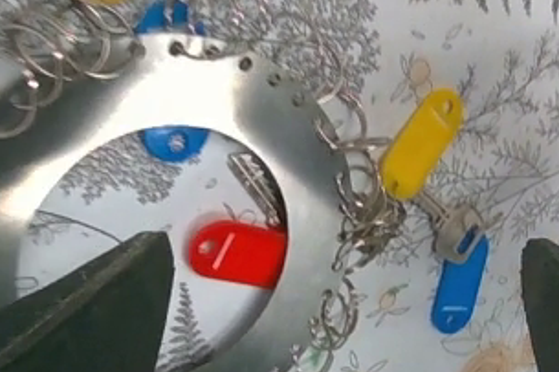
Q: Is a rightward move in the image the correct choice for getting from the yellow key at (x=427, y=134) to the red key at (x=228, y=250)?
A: no
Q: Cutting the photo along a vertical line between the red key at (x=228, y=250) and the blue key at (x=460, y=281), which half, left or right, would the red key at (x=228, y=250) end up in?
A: left
